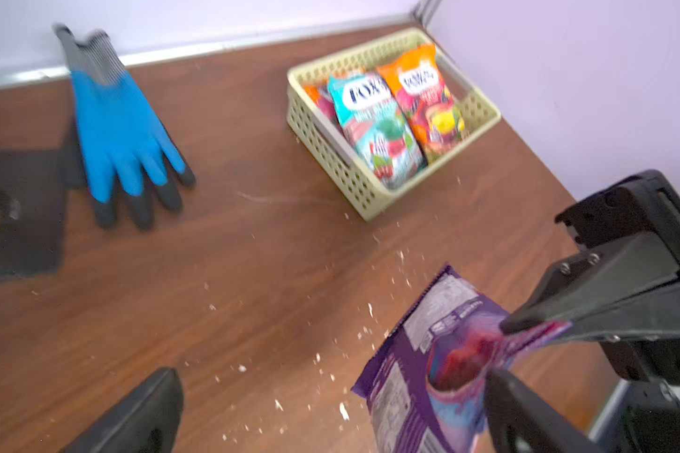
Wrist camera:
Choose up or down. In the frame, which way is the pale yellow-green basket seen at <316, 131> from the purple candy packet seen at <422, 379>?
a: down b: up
b
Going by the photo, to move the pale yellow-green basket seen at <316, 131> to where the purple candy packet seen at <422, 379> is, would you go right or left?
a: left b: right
b
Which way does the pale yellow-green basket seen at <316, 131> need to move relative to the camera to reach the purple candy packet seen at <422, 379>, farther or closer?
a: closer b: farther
a
